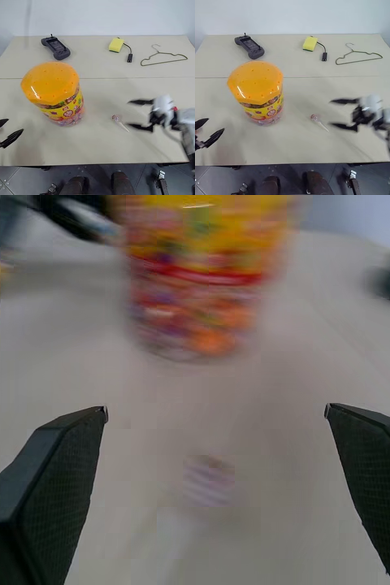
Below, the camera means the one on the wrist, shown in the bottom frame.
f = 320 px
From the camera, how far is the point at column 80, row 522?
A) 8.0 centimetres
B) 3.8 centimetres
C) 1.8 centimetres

A)

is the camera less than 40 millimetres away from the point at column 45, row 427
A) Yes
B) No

B)

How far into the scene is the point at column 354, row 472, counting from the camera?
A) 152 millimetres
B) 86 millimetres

B)

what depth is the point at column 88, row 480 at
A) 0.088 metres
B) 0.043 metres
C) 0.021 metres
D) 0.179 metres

A)

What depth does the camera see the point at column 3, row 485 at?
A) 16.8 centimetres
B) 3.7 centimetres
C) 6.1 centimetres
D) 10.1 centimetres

C)

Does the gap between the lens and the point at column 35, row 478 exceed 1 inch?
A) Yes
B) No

A)

